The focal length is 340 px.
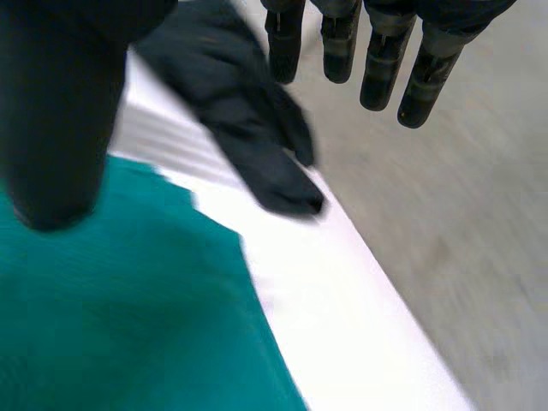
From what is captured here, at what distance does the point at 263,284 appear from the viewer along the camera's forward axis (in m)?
0.326

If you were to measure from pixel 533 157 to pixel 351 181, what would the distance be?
1.023ft

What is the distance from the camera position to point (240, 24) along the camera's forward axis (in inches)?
21.03

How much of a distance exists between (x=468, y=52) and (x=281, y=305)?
0.592 metres

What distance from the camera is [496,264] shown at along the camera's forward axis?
534mm

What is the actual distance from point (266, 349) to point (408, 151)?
0.521 meters

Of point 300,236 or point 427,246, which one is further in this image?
point 427,246

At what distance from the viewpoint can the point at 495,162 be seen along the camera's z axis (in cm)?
55.9

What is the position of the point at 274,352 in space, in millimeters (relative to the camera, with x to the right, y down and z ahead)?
(3, 120, 270)

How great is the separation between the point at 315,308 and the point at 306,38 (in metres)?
0.729

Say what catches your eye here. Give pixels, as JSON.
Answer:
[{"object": "green cloth", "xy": [129, 318]}]

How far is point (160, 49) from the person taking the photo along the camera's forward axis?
0.420 m

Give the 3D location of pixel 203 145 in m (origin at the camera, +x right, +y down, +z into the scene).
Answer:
(-0.086, -0.072, 0.428)

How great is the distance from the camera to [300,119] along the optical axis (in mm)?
558

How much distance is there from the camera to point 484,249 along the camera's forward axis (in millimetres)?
547

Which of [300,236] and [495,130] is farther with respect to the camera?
[495,130]

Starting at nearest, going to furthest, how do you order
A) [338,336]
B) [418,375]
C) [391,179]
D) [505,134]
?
1. [338,336]
2. [418,375]
3. [505,134]
4. [391,179]

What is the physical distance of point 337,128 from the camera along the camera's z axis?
2.512ft
